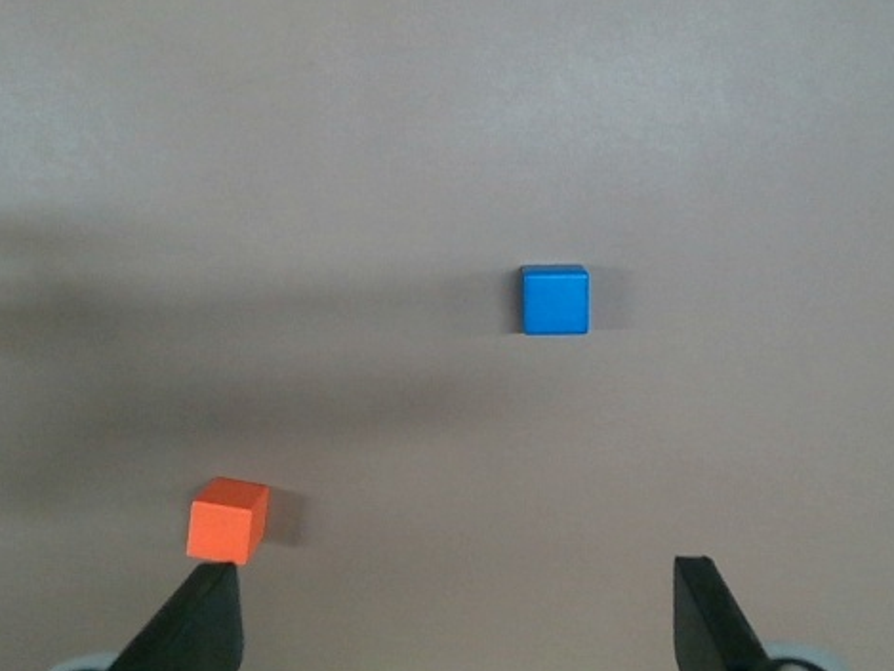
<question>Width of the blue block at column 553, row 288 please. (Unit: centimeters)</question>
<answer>around 5.0 centimeters</answer>
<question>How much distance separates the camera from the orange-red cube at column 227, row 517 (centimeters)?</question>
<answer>around 59.7 centimeters</answer>
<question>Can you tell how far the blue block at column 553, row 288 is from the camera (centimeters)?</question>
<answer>around 56.5 centimeters</answer>
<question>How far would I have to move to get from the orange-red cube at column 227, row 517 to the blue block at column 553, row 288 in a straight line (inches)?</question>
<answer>around 12.7 inches</answer>
